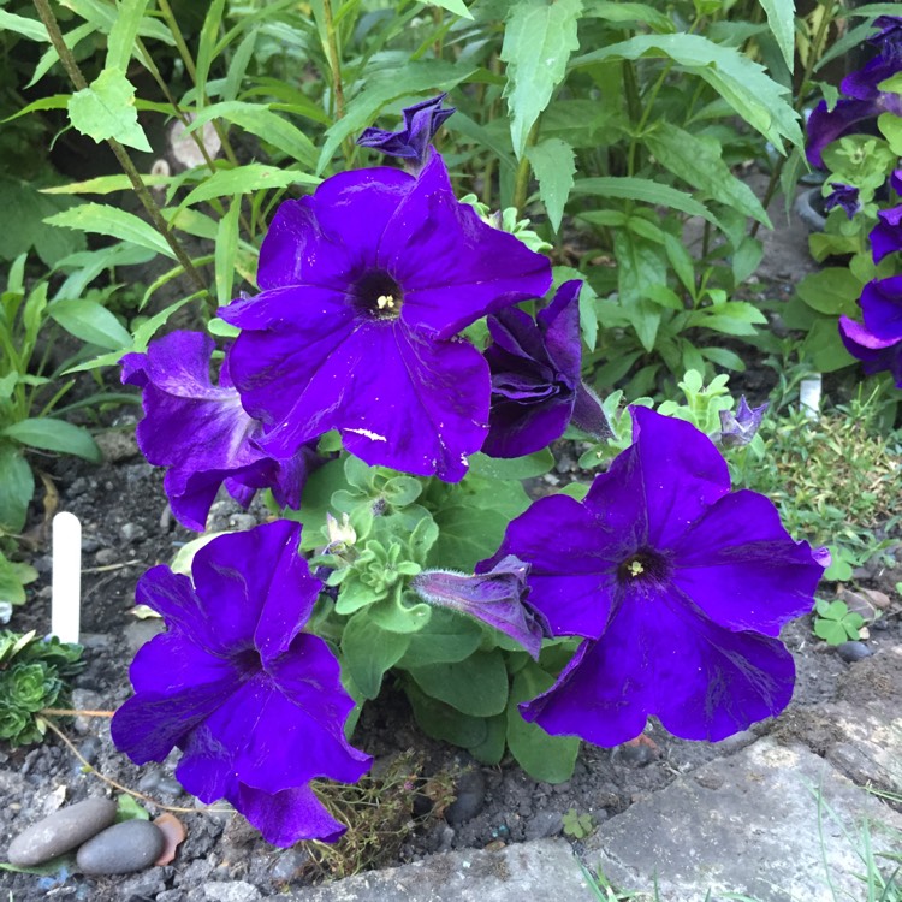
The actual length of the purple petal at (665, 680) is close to 76 mm.
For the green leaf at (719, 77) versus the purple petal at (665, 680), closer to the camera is the purple petal.
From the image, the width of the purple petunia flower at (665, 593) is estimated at 89 mm.
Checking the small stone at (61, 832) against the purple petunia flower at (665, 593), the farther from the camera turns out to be the small stone.
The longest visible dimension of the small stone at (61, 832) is 39 mm.
